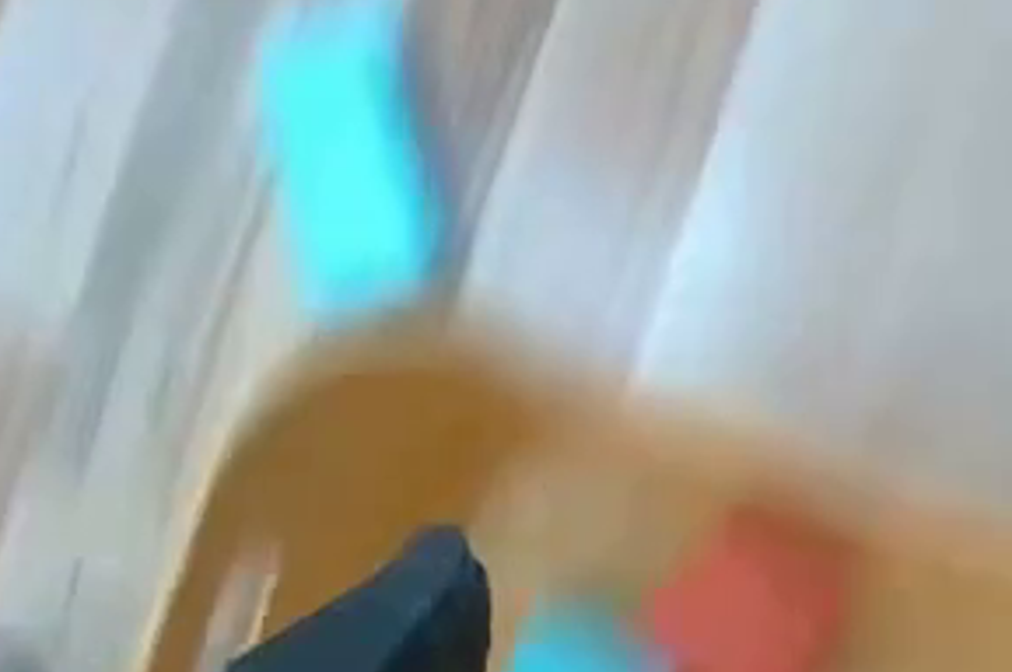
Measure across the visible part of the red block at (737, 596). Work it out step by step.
True size ≈ 3.2 cm
Edge pixels: (693, 554), (814, 670)
Apparent size = √((814 − 693)² + (670 − 554)²) = 168 px
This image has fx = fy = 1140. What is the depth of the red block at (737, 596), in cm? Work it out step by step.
Distance = focal length × true size / apparent size = 1140 × 3.2 / 168 = 21.7 cm
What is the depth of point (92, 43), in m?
0.269
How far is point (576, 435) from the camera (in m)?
0.251
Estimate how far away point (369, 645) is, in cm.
7.8
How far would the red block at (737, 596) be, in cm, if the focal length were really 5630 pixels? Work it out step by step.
Distance = focal length × true size / apparent size = 5630 × 3.2 / 168 = 107.2 cm
